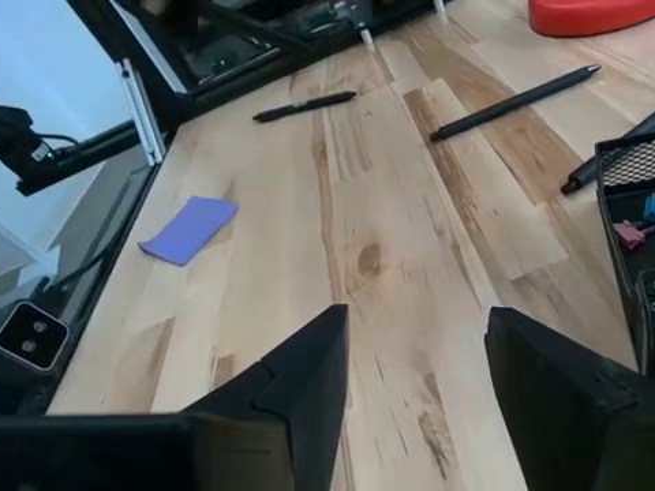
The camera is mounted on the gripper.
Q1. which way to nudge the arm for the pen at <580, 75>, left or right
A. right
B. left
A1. A.

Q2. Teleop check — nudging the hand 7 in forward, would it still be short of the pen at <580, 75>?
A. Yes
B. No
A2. A.

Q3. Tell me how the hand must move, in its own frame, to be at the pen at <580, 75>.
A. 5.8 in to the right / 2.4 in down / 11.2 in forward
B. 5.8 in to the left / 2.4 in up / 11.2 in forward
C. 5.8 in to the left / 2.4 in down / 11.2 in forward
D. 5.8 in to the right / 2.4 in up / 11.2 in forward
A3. D.

